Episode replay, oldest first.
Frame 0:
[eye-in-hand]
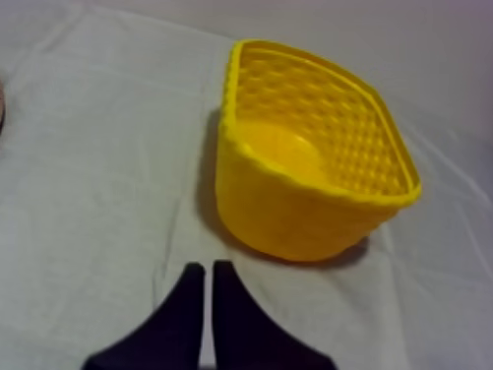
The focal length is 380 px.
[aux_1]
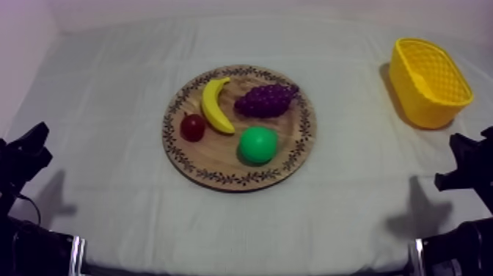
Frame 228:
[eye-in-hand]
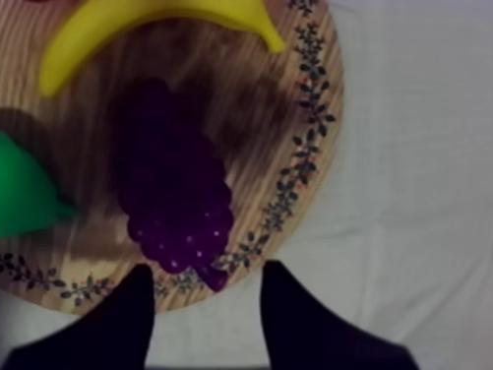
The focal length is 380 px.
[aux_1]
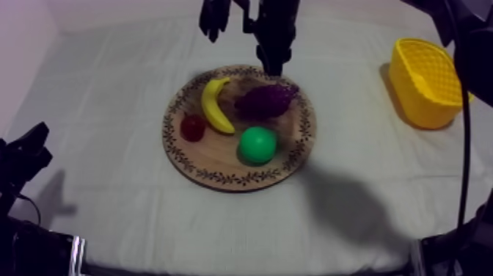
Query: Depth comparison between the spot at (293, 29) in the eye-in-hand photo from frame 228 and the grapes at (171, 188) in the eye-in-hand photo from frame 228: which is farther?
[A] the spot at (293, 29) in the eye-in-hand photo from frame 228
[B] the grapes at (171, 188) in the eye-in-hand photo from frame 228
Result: [A]
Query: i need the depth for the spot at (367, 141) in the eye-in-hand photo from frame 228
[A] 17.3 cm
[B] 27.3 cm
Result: [B]
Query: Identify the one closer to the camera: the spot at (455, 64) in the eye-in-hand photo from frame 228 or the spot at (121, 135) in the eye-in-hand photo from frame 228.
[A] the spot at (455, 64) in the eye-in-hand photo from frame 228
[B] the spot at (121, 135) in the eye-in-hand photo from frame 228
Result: [B]
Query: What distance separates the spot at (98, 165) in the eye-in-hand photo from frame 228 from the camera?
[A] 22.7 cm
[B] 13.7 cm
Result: [A]
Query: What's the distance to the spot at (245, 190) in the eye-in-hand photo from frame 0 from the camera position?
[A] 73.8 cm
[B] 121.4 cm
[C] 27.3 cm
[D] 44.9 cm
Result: [C]
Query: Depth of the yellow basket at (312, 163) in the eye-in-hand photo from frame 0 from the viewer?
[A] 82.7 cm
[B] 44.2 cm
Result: [B]
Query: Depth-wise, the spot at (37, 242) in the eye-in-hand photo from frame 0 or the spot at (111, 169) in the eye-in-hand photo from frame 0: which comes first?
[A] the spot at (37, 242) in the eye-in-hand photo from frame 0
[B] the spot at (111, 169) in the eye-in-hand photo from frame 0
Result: [A]
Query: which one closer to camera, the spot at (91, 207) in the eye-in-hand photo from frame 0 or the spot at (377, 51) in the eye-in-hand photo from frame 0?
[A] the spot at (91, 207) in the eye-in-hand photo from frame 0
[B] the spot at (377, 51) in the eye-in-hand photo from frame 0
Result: [A]
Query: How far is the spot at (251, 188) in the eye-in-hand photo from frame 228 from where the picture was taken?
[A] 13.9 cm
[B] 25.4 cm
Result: [B]
